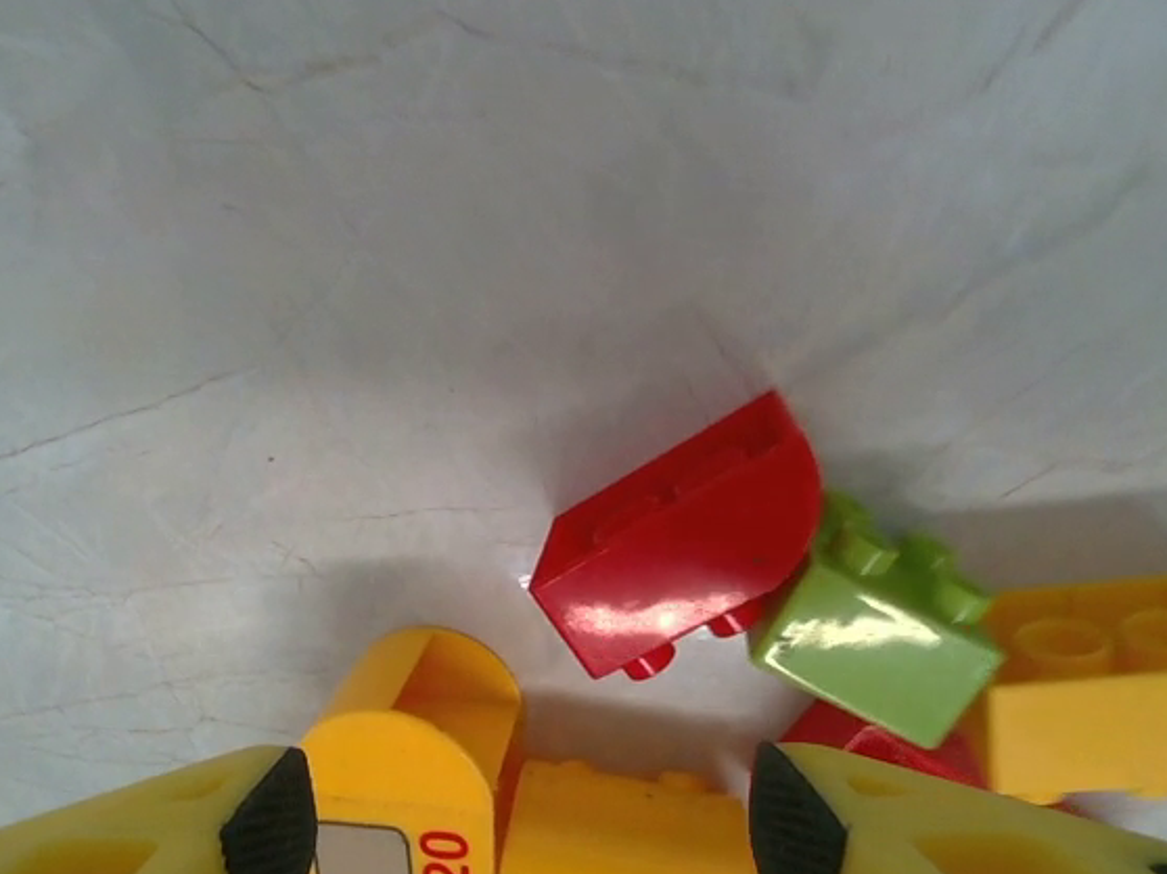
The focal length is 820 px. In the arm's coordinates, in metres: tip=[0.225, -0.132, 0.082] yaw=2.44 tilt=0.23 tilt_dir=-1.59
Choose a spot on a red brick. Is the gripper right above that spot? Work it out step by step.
Red brick: pixel (680, 534)
Going straight down, the gripper lands at: (564, 635)
Error right in the picture ≈ 0.016 m
Error up in the picture ≈ 0.018 m
Picture right, in the arm's axes = (cos(yaw), sin(yaw)) = (cos(2.44), sin(2.44)) = (-0.764, 0.645)
Picture up, in the arm's axes = (-sin(yaw), cos(yaw)) = (-0.645, -0.764)
Move = error right × picture right + error up × picture up = 0.016 × (-0.764, 0.645) + 0.018 × (-0.645, -0.764) = (-0.024, -0.003) m
Target = tip + move = (0.225, -0.132) + (-0.024, -0.003) = (0.201, -0.135) m
Length of the move = √((-0.024)² + (-0.003)²) = 0.024 m
Lined up (within 0.02 m)? 0.024 ≥ 0.02, so no
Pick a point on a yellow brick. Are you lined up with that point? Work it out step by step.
Yellow brick: pixel (630, 854)
Going straight down, the gripper lands at: (564, 635)
Error right in the picture ≈ 0.012 m
Error up in the picture ≈ -0.045 m
Picture right, in the arm's axes = (cos(yaw), sin(yaw)) = (cos(2.44), sin(2.44)) = (-0.764, 0.645)
Picture up, in the arm's axes = (-sin(yaw), cos(yaw)) = (-0.645, -0.764)
Move = error right × picture right + error up × picture up = 0.012 × (-0.764, 0.645) + (-0.045) × (-0.645, -0.764) = (0.020, 0.042) m
Target = tip + move = (0.225, -0.132) + (0.020, 0.042) = (0.245, -0.090) m
Length of the move = √(0.020² + 0.042²) = 0.047 m
Lined up (within 0.02 m)? 0.047 ≥ 0.02, so no
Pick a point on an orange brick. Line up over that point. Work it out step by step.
Orange brick: pixel (1101, 674)
Going straight down, the gripper lands at: (564, 635)
Error right in the picture ≈ 0.079 m
Error up in the picture ≈ -0.002 m
Picture right, in the arm's axes = (cos(yaw), sin(yaw)) = (cos(2.44), sin(2.44)) = (-0.764, 0.645)
Picture up, in the arm's axes = (-sin(yaw), cos(yaw)) = (-0.645, -0.764)
Move = error right × picture right + error up × picture up = 0.079 × (-0.764, 0.645) + (-0.002) × (-0.645, -0.764) = (-0.059, 0.052) m
Target = tip + move = (0.225, -0.132) + (-0.059, 0.052) = (0.166, -0.080) m
Length of the move = √((-0.059)² + 0.052²) = 0.079 m
Already lined up (within 0.02 m)? 0.079 ≥ 0.02, so no
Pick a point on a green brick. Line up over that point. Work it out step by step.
Green brick: pixel (871, 624)
Going straight down, the gripper lands at: (564, 635)
Error right in the picture ≈ 0.045 m
Error up in the picture ≈ 0.005 m
Picture right, in the arm's axes = (cos(yaw), sin(yaw)) = (cos(2.44), sin(2.44)) = (-0.764, 0.645)
Picture up, in the arm's axes = (-sin(yaw), cos(yaw)) = (-0.645, -0.764)
Move = error right × picture right + error up × picture up = 0.045 × (-0.764, 0.645) + 0.005 × (-0.645, -0.764) = (-0.038, 0.025) m
Target = tip + move = (0.225, -0.132) + (-0.038, 0.025) = (0.187, -0.107) m
Length of the move = √((-0.038)² + 0.025²) = 0.045 m
Already lined up (within 0.02 m)? 0.045 ≥ 0.02, so no
